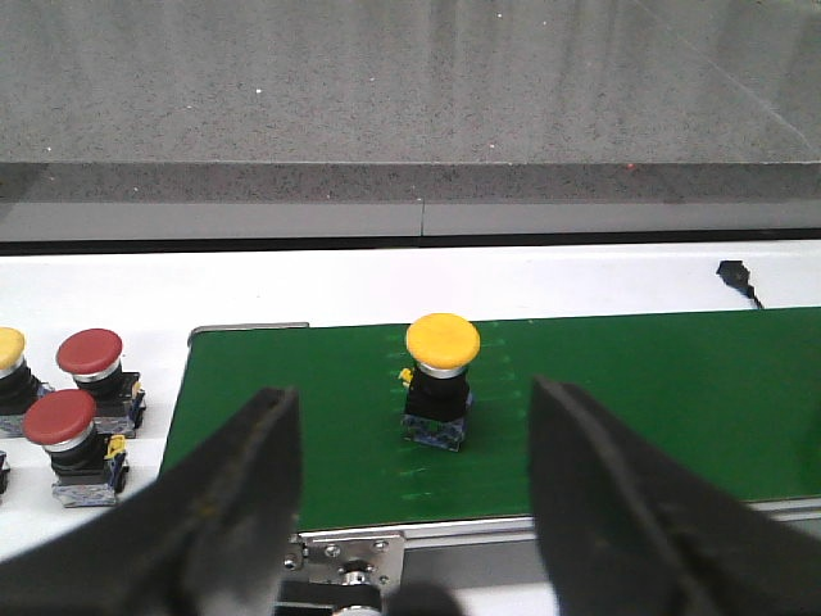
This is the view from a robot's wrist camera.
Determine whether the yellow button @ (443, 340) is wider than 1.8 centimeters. Yes.
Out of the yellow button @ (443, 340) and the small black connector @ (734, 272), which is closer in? Going with the yellow button.
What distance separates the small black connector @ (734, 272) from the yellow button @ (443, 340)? Around 39.6 centimeters.
